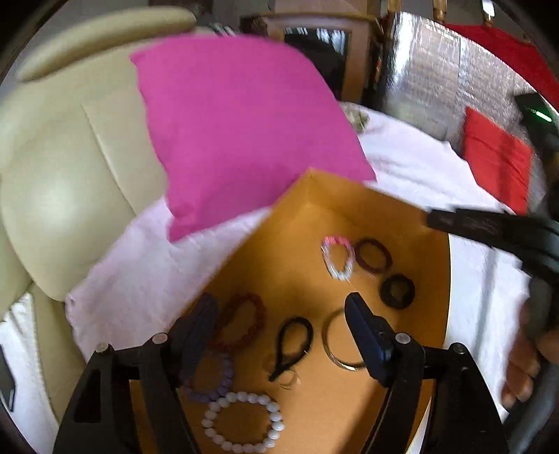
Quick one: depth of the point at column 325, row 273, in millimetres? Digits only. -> 230
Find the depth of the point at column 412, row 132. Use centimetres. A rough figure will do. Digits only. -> 47
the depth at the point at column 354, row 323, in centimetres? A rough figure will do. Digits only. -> 9
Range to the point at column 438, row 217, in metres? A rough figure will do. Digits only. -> 0.14
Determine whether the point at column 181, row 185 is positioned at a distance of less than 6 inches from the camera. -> No
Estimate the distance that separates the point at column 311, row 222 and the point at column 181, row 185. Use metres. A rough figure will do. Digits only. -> 0.17
